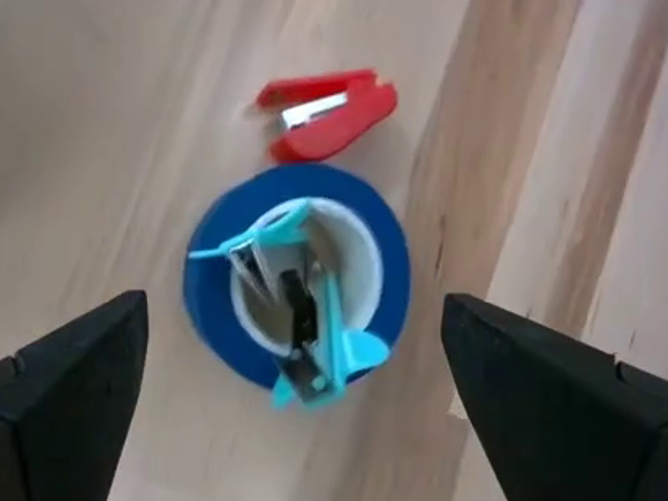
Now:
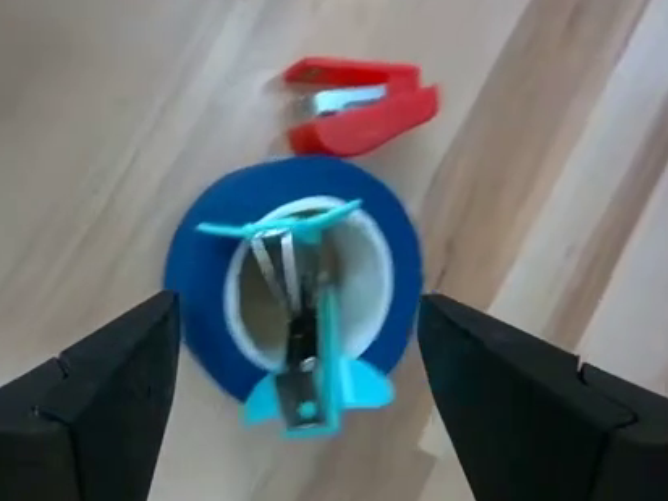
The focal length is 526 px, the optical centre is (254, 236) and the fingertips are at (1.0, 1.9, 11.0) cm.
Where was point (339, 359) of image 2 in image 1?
[341, 333]
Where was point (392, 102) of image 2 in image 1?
[353, 105]
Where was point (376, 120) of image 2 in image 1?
[341, 123]
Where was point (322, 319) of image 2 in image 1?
[322, 303]
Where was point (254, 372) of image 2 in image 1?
[272, 360]
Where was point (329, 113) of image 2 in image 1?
[298, 126]
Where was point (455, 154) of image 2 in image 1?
[430, 139]
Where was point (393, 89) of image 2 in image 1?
[353, 94]
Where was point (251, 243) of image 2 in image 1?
[229, 256]
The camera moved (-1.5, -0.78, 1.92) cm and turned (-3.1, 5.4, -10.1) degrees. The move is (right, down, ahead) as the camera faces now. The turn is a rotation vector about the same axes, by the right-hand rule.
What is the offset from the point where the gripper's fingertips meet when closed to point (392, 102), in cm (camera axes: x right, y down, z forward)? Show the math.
Same point in image 1: (353, 105)
Lens distortion: small
Without the rotation = (353, 105) rotated by (3.1, -5.4, 10.1) degrees = (327, 92)
Shift in x = 327 - 392 = -65 px
Pixels from centre = 327 - 254 = 73 px
Depth = (focal length * move right - pixels from centre * move ahead) / shift = (526 * (-1.5) - 73 * 1.92) / (-65) = (-789 - 140.16) / (-65) = -929.16 / (-65) = 14.3 cm
Right of the camera = (x - centre x) * depth / focal length = (392 - 254) * 14.3 / 526 = 3.8 cm
Down from the camera = (y - centre y) * depth / focal length = (102 - 236) * 14.3 / 526 = -3.6 cm
Offset = (right, down, depth) - fingertips = (3.8, -3.6, 14.3) - (1.0, 1.9, 11.0) = (2.8, -5.5, 3.3) cm
Would the fingertips close on that exact spot? no
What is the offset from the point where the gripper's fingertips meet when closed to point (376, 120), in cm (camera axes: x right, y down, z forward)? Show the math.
Same point in image 1: (341, 123)
Lens distortion: small
Without the rotation = (341, 123) rotated by (3.1, -5.4, 10.1) degrees = (313, 107)
Shift in x = 313 - 376 = -63 px
Pixels from centre = 313 - 254 = 59 px
Depth = (focal length * move right - pixels from centre * move ahead) / shift = (526 * (-1.5) - 59 * 1.92) / (-63) = (-789 - 113.28) / (-63) = -902.28 / (-63) = 14.3 cm
Right of the camera = (x - centre x) * depth / focal length = (376 - 254) * 14.3 / 526 = 3.3 cm
Down from the camera = (y - centre y) * depth / focal length = (120 - 236) * 14.3 / 526 = -3.2 cm
Offset = (right, down, depth) - fingertips = (3.3, -3.2, 14.3) - (1.0, 1.9, 11.0) = (2.3, -5.1, 3.3) cm
Would the fingertips close on that exact spot? no
